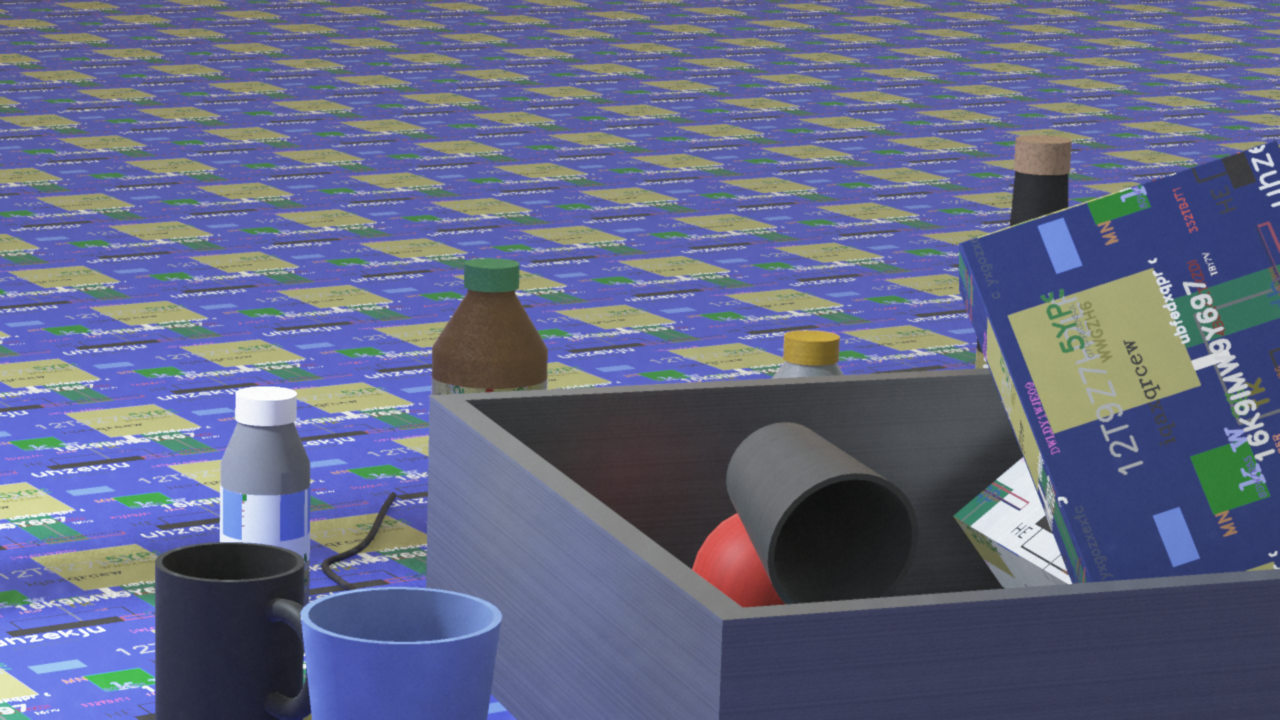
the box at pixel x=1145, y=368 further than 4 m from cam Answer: No.
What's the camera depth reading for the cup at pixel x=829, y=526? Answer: The depth is 1.58 m.
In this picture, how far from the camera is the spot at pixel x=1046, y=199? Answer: It's roughly 1.84 m from the lens.
